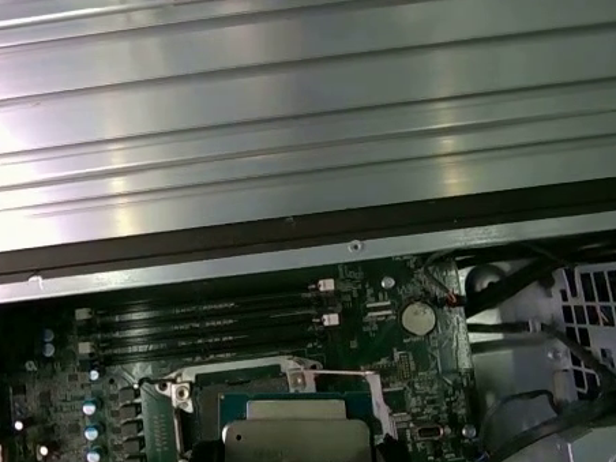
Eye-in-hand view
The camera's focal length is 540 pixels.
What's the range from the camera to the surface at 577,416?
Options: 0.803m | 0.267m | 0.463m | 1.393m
0.267m
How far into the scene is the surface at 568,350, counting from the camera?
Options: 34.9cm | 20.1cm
34.9cm
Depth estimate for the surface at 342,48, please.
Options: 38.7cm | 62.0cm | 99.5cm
38.7cm
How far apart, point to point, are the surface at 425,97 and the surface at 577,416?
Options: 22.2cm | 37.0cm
22.2cm
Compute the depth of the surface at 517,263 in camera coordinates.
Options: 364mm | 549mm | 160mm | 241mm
364mm
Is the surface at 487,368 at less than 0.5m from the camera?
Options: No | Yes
Yes
